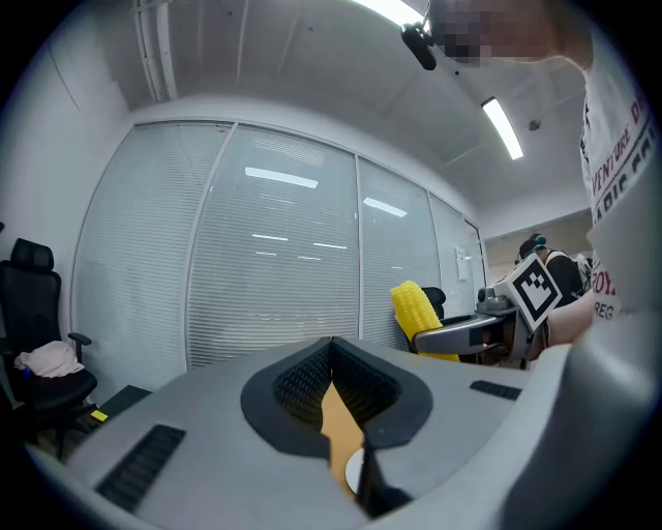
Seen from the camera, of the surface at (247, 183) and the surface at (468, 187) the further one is the surface at (468, 187).
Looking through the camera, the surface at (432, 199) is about 1.74 meters away.
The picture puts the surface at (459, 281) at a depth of 1.72 meters.
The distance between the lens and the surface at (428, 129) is 1.73 meters.
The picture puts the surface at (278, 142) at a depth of 1.02 meters.
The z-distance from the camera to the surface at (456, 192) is 2.21 meters.
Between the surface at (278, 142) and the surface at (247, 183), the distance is 0.47 meters.
